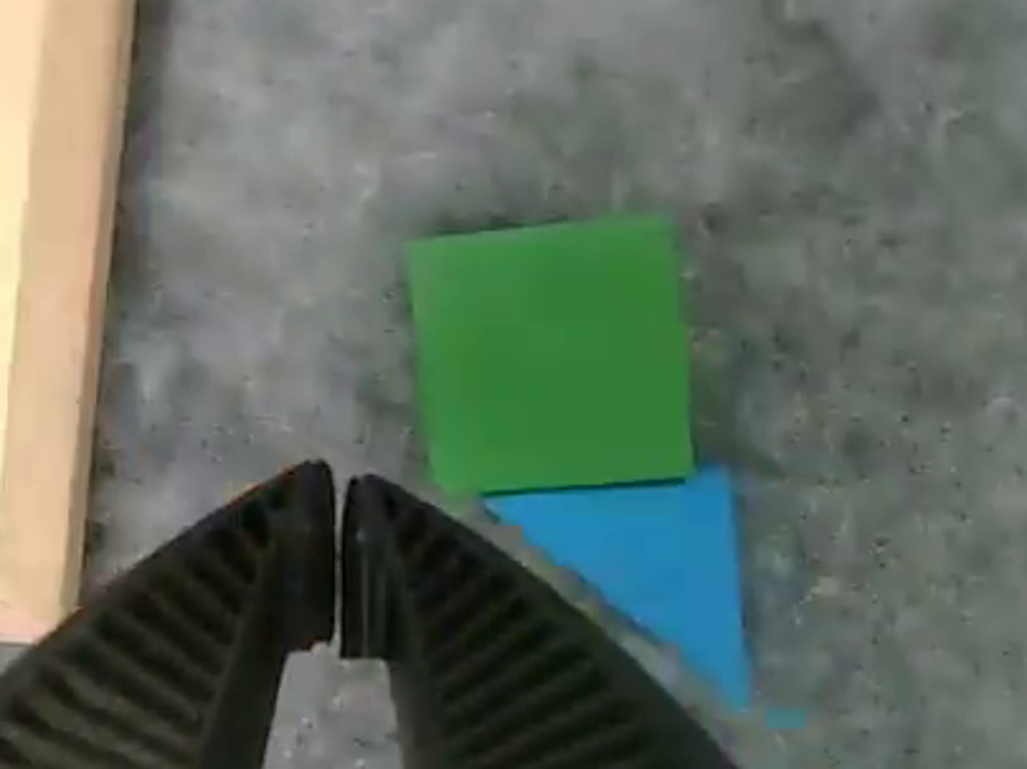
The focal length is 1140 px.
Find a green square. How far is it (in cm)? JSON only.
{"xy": [554, 351], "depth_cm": 15.5}
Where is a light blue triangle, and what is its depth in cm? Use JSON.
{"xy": [655, 564], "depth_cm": 15.8}
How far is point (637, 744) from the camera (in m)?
0.089
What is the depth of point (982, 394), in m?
0.170
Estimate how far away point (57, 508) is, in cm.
15.5
